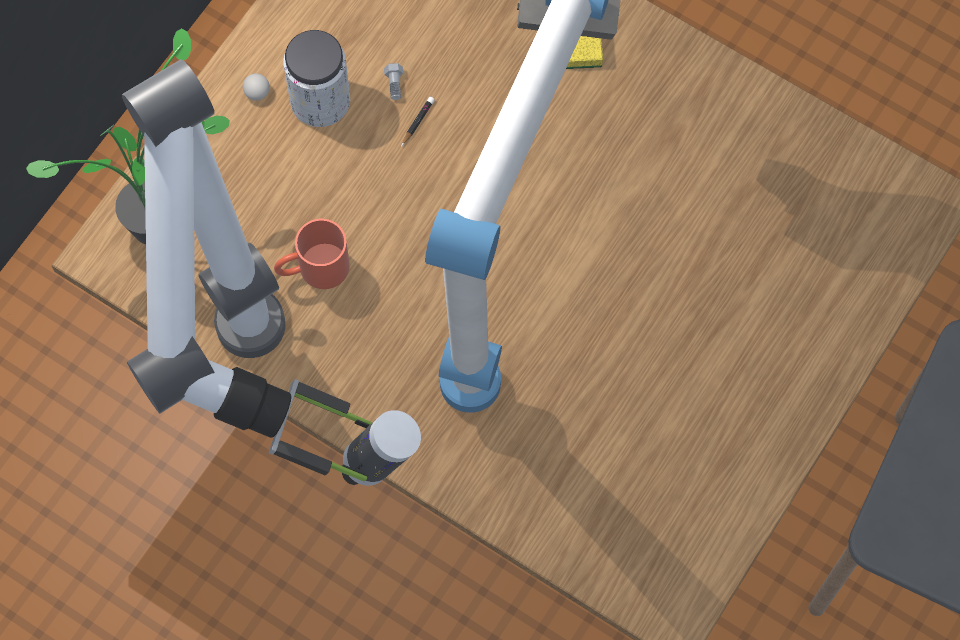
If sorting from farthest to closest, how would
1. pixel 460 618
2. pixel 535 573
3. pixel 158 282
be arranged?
pixel 460 618 > pixel 535 573 > pixel 158 282

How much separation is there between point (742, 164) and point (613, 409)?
42.9 centimetres

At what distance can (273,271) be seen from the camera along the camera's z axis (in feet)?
10.463

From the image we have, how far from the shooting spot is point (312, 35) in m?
3.150

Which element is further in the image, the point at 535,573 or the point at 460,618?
the point at 460,618

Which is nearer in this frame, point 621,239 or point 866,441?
point 621,239

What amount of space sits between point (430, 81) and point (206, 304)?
480 mm

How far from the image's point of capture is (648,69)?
10.836 ft

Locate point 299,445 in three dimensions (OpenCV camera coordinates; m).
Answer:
(-0.317, 0.220, 3.855)

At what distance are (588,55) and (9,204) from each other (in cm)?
114.8

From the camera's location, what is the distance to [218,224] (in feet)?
9.221

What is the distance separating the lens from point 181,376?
2.672 m

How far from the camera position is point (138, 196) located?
3.144 m

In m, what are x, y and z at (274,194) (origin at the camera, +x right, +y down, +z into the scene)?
(-0.302, -0.184, 3.230)

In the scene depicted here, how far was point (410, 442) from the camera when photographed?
2707 mm

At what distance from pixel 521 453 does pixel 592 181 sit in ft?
1.414

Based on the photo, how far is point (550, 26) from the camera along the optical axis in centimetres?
266.7
